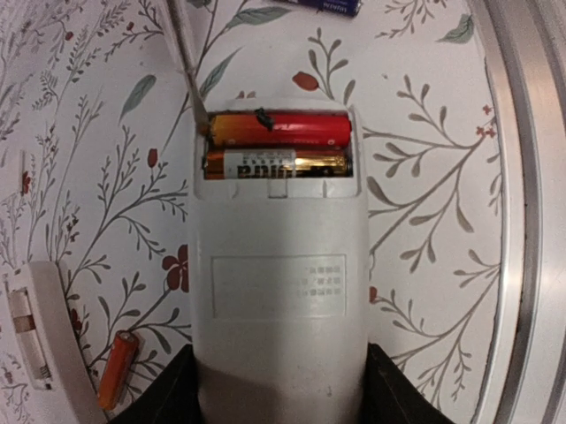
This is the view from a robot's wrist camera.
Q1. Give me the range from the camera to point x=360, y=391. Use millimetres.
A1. about 79 millimetres

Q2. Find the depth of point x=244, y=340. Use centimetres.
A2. about 7.9 centimetres

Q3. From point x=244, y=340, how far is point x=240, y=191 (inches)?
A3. about 1.7 inches

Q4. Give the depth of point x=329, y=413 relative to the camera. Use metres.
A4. about 0.077 metres

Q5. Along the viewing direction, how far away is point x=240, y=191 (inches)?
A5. about 3.4 inches

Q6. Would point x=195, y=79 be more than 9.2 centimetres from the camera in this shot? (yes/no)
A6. yes

